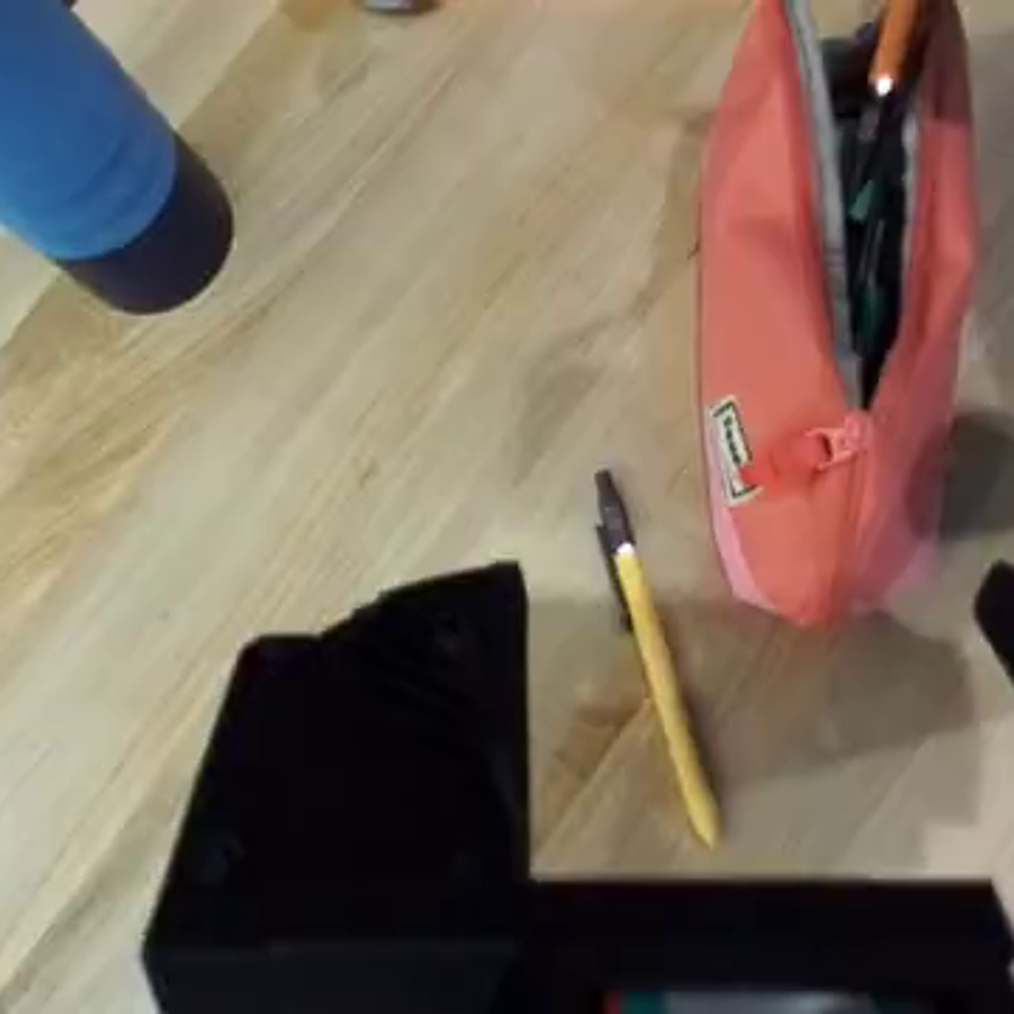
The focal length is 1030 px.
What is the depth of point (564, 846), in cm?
38.9
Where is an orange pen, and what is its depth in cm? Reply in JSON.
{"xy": [888, 43], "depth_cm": 34.4}
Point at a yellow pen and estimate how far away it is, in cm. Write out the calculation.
Pixel: (657, 677)
Edges: (597, 475), (711, 846)
Size in the image = √((711 − 597)² + (846 − 475)²) = 388 px
Physical size ≈ 14.7 cm
Depth = focal length × physical size ÷ size in the image = 1030 × 14.7 ÷ 388 = 39.0 cm
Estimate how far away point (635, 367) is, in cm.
42.2
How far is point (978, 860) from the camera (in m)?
0.37
